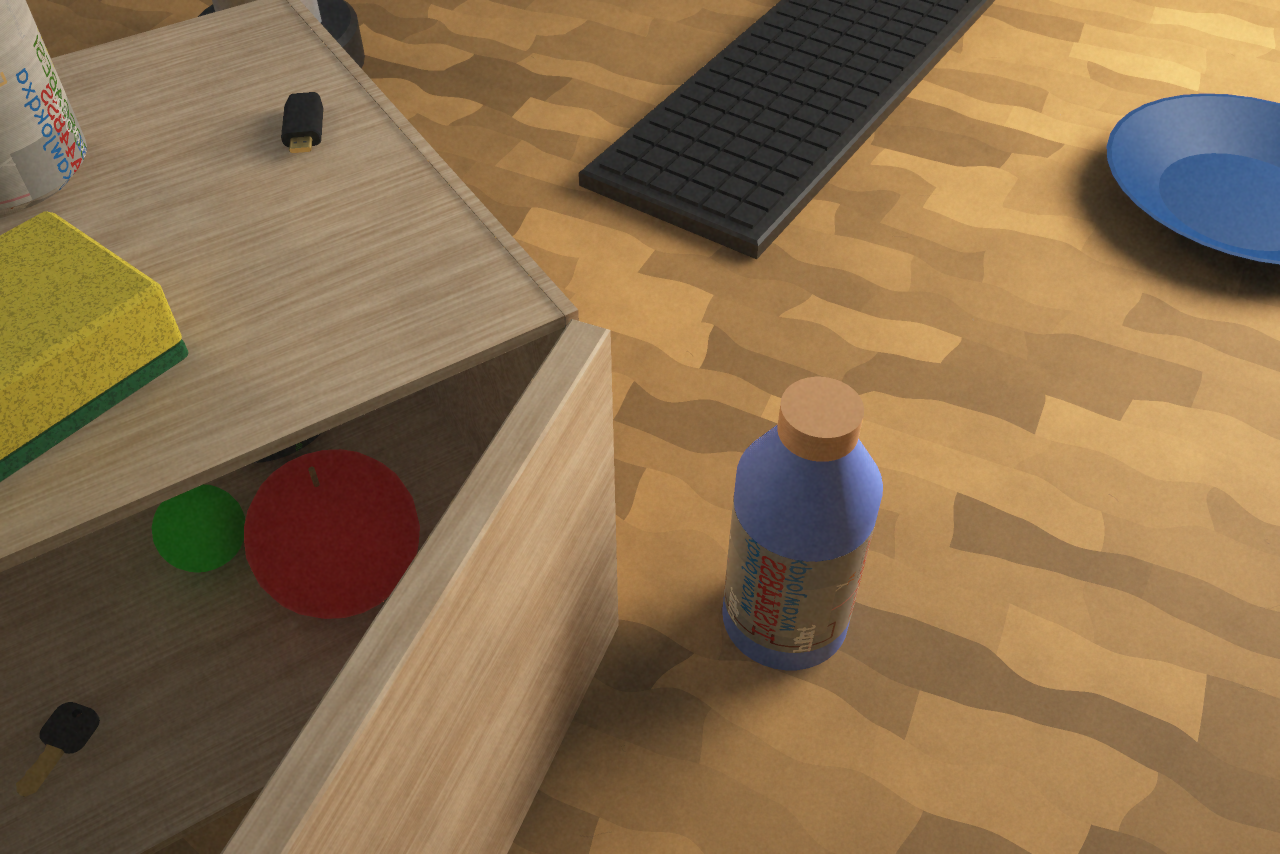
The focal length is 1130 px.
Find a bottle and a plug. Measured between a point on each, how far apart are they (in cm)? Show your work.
Bottle: pixel (801, 528), depth ≈ 41.9 cm
Plug: pixel (302, 122), depth ≈ 43.3 cm
Offset in the image plane ≈ 24.4 cm
Depth offset = 43.3 − 41.9 = 1.4 cm
Straight-line distance = √(offset in the image plane² + depth offset²) = √(24.4² + 1.4²) = 24.4 cm
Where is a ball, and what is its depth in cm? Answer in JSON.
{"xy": [199, 529], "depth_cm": 49.4}
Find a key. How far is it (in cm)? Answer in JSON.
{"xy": [59, 742], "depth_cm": 46.1}
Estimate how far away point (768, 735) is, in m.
0.472
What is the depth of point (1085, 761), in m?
0.464
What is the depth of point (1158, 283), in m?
0.660
